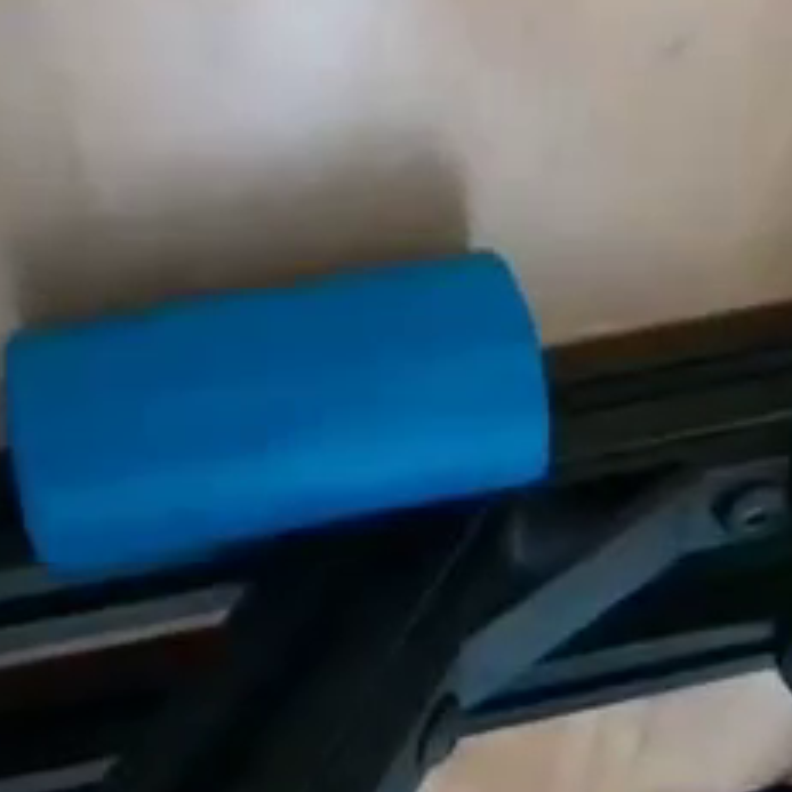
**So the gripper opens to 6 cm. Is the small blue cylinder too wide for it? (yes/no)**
No.

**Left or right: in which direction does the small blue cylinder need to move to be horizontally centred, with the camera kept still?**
Right.

